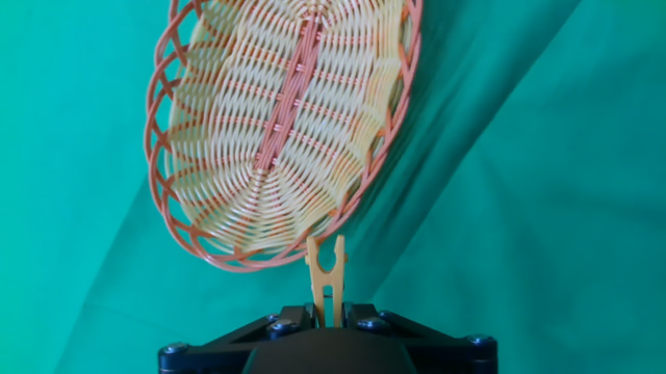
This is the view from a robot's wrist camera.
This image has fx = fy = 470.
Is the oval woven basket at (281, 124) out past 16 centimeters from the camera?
yes
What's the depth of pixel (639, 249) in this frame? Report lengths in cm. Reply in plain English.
26.4 centimeters or so.
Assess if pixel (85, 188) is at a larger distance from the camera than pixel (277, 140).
yes
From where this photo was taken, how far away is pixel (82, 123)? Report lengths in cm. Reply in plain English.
Somewhere near 34.6 centimeters.
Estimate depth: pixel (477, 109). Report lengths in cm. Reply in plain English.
Maybe 27.4 centimeters.
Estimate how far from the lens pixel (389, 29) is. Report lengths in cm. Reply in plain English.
It's about 26.1 centimeters away.
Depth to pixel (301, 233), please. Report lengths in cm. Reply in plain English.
Approximately 28.4 centimeters.
